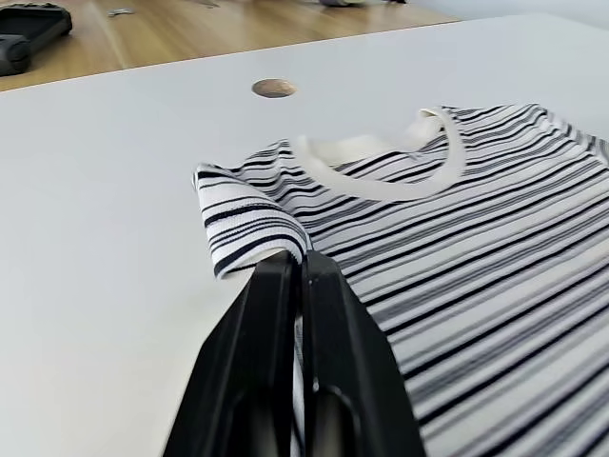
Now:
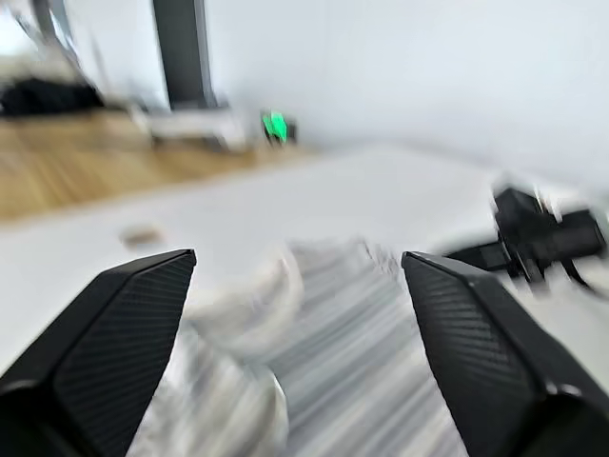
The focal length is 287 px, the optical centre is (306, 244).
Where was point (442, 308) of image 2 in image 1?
on the gripper
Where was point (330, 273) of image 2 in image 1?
[500, 143]
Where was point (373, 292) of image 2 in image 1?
[559, 168]
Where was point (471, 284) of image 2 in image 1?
on the gripper
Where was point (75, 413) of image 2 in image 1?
on the gripper
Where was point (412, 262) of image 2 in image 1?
on the gripper
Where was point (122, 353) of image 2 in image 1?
on the gripper
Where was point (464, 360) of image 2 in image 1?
on the gripper
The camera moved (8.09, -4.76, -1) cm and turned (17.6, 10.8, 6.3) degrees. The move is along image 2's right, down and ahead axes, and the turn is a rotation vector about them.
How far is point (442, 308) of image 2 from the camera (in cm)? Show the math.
In image 1: it moves with the camera, so can't triangulate
Depth ≈ 7.5 cm
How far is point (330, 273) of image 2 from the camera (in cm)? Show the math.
In image 1: (500, 143)
Lens distortion: small
Corrected for the turn = (500, 143) rotated by (-17.6, -10.8, -6.3) degrees = (415, 225)
Parallax in x = 415 - 330 = 85 px
Pixels from centre = 415 - 306 = 109 px
Depth = (focal length × move right - pixels from centre × move ahead) / parallax = (287 × 8.09 - 109 × (-1)) / 85 = (2321.83 - (-109)) / 85 = 2430.83 / 85 = 28.6 cm
